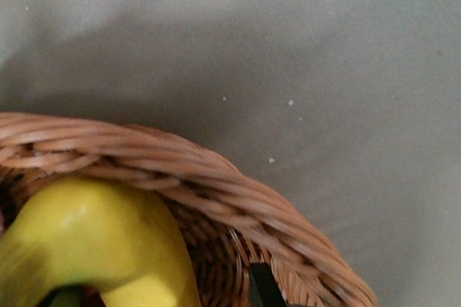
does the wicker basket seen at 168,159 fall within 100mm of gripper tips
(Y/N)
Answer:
Y
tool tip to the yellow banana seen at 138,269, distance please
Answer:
around 31mm
